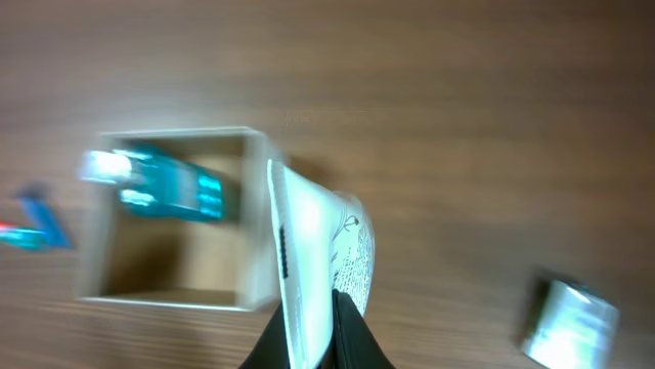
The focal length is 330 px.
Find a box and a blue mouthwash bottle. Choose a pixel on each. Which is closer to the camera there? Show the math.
Box: at (178, 262), depth ≈ 45.0 cm
Blue mouthwash bottle: at (169, 189), depth ≈ 34.9 cm
Depths: 34.9 < 45.0
Answer: blue mouthwash bottle
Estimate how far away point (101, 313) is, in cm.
45.8
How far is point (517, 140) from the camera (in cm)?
40.5
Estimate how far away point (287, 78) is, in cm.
47.3
